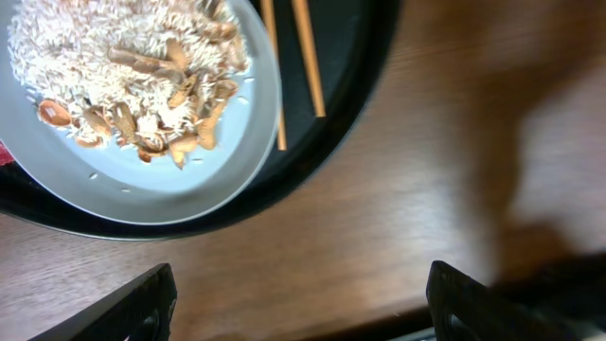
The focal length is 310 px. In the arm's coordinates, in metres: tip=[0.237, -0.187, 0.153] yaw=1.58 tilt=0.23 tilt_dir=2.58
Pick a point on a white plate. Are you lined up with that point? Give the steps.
White plate: pixel (135, 193)
Going straight down, the gripper lands at: (278, 162)
Offset right in the picture: about -0.109 m
Offset up in the picture: about -0.022 m
Picture right, in the arm's axes = (cos(yaw), sin(yaw)) = (cos(1.58), sin(1.58)) = (-0.009, 1.000)
Picture up, in the arm's axes = (-sin(yaw), cos(yaw)) = (-1.000, -0.009)
Move = offset right * picture right + offset up * picture up = -0.109 * (-0.009, 1.000) + (-0.022) * (-1.000, -0.009) = (0.023, -0.109) m
New position = tip + move = (0.237, -0.187) + (0.023, -0.109) = (0.260, -0.296) m
Length of the move = sqrt(0.023^2 + (-0.109)^2) = 0.111 m
Lined up (within 0.02 m)? 0.111 >= 0.02, so no
